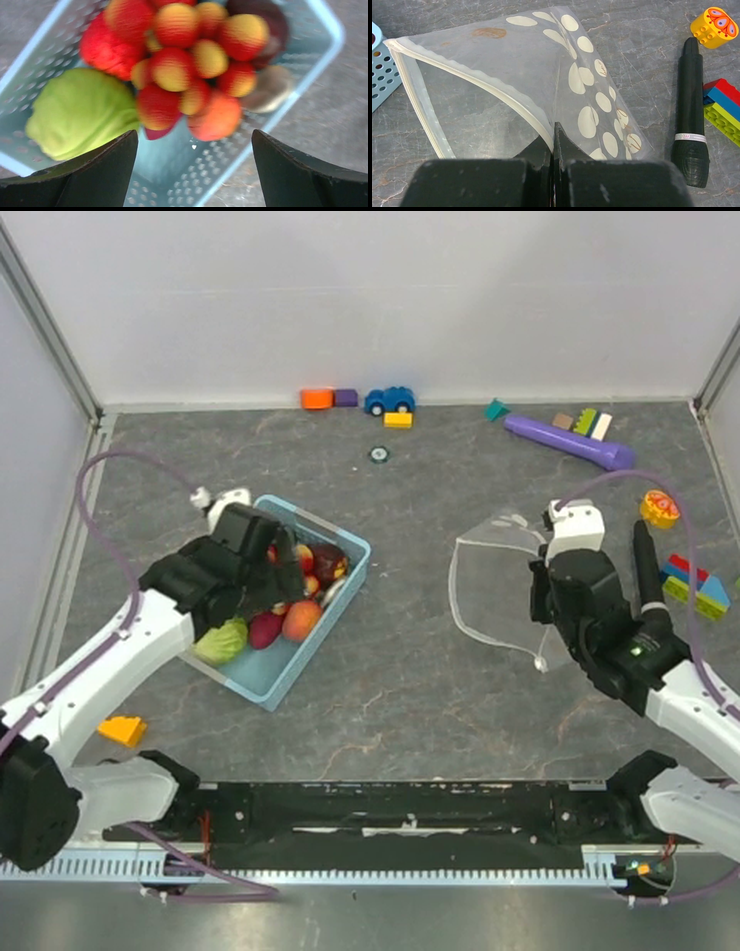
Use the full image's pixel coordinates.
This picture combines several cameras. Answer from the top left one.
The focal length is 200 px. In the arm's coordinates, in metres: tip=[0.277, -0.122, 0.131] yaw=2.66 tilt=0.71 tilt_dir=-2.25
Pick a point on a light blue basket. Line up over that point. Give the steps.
Light blue basket: at (316, 55)
Where the gripper would land: (180, 108)
Offset right in the image ~ 0.139 m
Offset up in the image ~ 0.064 m
Image right, in the arm's axes = (cos(yaw), sin(yaw)) = (cos(2.66), sin(2.66)) = (-0.886, 0.463)
Image up, in the arm's axes = (-sin(yaw), cos(yaw)) = (-0.463, -0.886)
Move = offset right * image right + offset up * image up = 0.139 * (-0.886, 0.463) + 0.064 * (-0.463, -0.886) = (-0.153, 0.008) m
Target = tip + move = (0.277, -0.122) + (-0.153, 0.008) = (0.124, -0.114) m
Distance to move = sqrt((-0.153)**2 + 0.008**2) = 0.153 m
Lined up before moving (within 0.02 m)? 0.153 >= 0.02, so no
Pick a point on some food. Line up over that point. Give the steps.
Food: at (183, 68)
Where the gripper would land: (180, 108)
Offset right in the image ~ -0.005 m
Offset up in the image ~ 0.049 m
Image right, in the arm's axes = (cos(yaw), sin(yaw)) = (cos(2.66), sin(2.66)) = (-0.886, 0.463)
Image up, in the arm's axes = (-sin(yaw), cos(yaw)) = (-0.463, -0.886)
Move = offset right * image right + offset up * image up = -0.005 * (-0.886, 0.463) + 0.049 * (-0.463, -0.886) = (-0.018, -0.046) m
Target = tip + move = (0.277, -0.122) + (-0.018, -0.046) = (0.259, -0.168) m
Distance to move = sqrt((-0.018)**2 + (-0.046)**2) = 0.049 m
Lined up before moving (within 0.02 m)? 0.049 >= 0.02, so no
